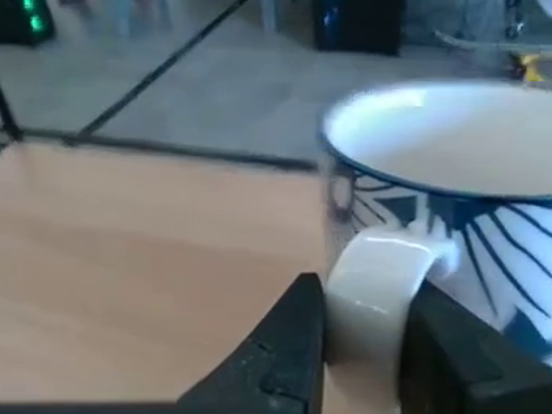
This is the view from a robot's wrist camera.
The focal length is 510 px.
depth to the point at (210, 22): 3.3 meters
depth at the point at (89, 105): 2.5 meters
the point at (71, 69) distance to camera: 2.8 meters
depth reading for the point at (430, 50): 2.7 meters
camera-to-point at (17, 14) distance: 3.1 meters
